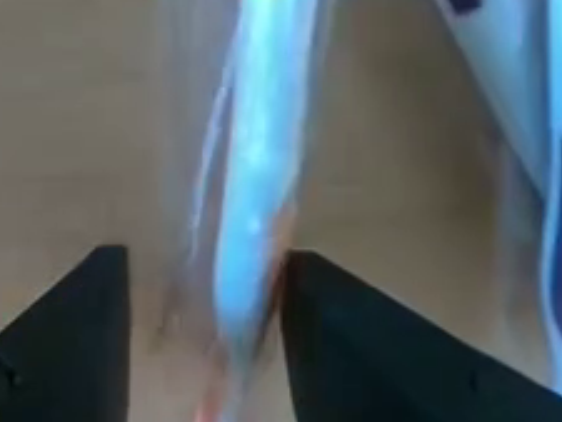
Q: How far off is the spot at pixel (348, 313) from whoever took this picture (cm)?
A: 8.4 cm
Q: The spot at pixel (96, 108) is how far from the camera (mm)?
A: 99 mm
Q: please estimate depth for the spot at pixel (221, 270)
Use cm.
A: 10.9 cm
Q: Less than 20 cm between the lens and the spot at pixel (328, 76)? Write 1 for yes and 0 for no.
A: 1
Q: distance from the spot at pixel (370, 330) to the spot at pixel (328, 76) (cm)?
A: 3.7 cm
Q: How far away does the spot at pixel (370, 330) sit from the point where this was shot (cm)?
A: 8.1 cm
